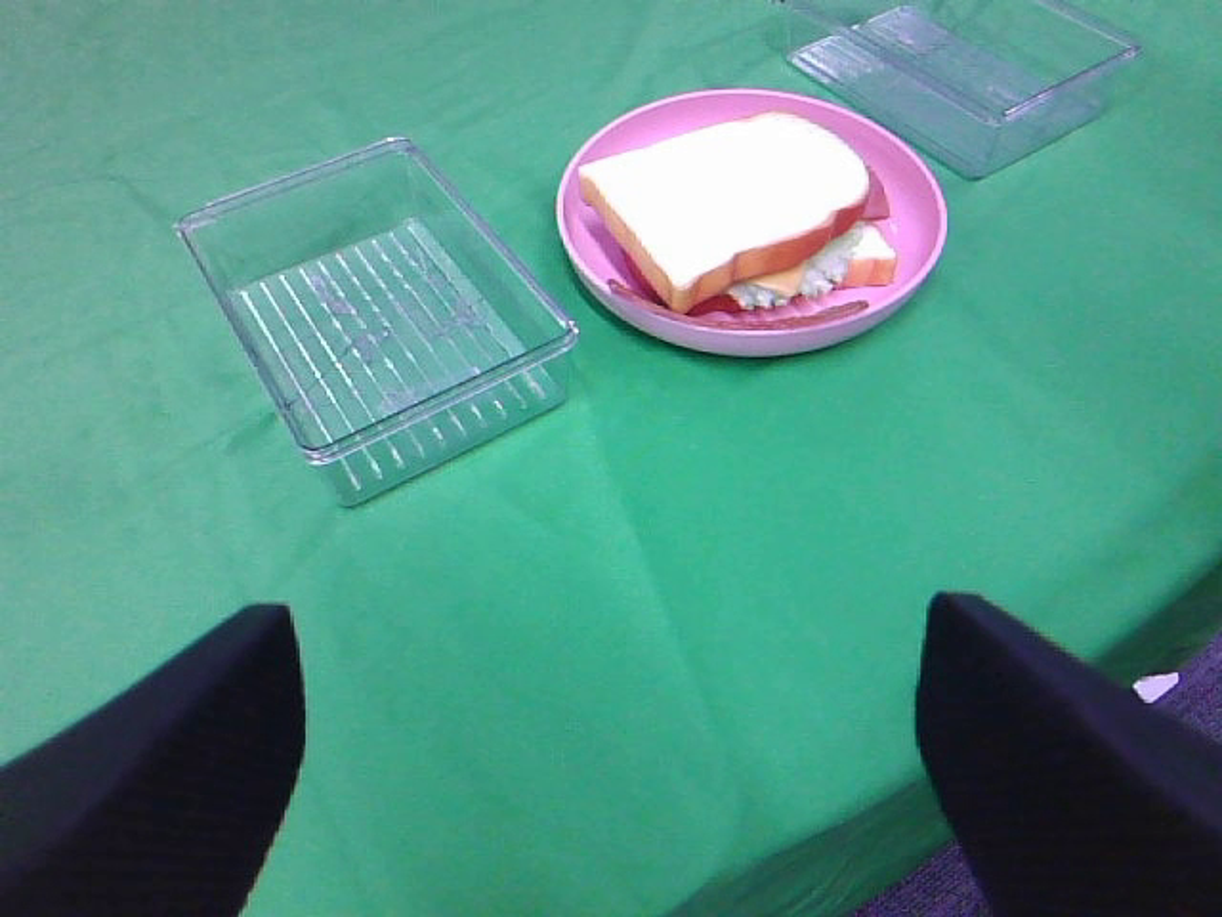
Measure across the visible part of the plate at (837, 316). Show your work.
True size ≈ 20.6 cm
Edge pixels: (558, 222), (946, 222)
Apparent size = 946 - 558 = 388 px
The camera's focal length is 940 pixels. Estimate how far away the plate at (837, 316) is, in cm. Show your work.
Distance from the camera = focal length × true size / apparent size = 940 × 20.6 / 388 = 49.9 cm
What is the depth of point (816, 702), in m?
0.37
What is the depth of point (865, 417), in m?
0.46
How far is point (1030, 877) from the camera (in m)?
0.10
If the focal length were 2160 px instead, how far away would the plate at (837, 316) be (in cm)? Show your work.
Distance from the camera = focal length × true size / apparent size = 2160 × 20.6 / 388 = 114.7 cm
